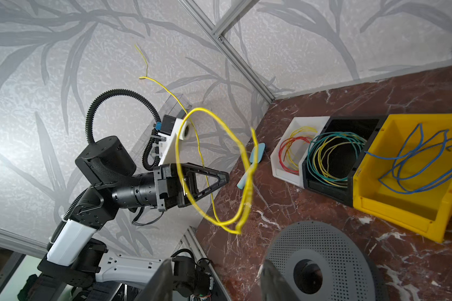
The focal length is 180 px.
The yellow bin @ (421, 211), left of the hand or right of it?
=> Right.
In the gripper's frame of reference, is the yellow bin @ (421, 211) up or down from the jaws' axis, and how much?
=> Down 0.124 meters.
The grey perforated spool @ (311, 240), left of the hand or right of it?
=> Right.
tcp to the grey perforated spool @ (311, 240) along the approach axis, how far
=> 0.196 meters.
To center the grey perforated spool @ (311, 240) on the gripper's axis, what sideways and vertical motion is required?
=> Right 0.198 meters, down 0.207 meters.
